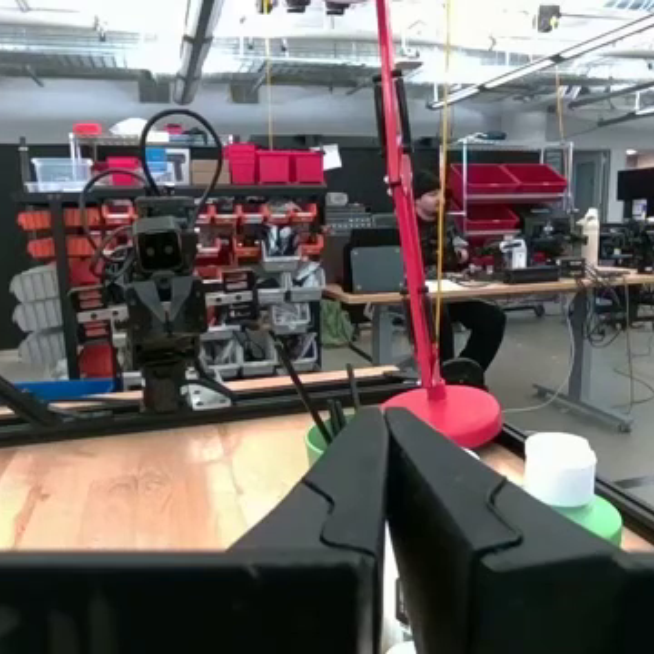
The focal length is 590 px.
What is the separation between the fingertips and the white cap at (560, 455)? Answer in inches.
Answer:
6.0 in.
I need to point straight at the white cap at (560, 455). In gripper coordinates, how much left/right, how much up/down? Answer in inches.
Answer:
Right 3.3 in and down 2.9 in.
